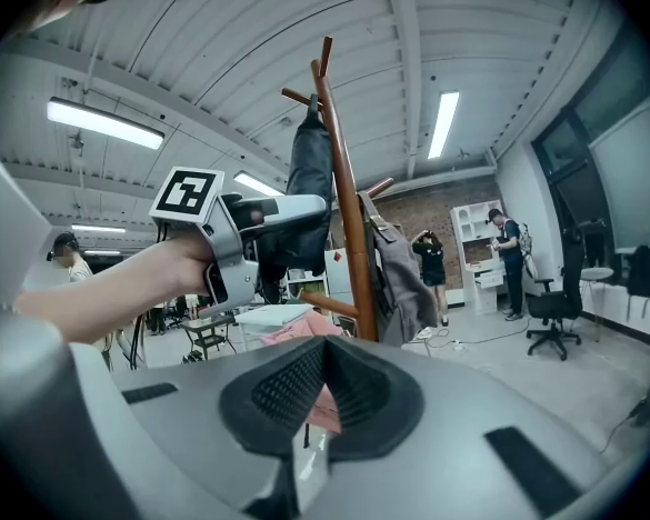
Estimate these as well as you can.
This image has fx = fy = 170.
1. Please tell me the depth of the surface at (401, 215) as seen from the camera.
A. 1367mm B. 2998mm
B
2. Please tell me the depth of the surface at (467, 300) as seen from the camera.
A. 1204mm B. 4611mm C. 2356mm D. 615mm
C
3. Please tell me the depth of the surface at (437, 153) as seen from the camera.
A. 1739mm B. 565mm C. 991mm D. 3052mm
A
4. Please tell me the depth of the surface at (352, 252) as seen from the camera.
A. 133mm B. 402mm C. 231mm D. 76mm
C
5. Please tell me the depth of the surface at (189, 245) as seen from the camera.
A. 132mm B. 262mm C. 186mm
A
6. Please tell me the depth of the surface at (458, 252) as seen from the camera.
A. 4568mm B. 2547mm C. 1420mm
B
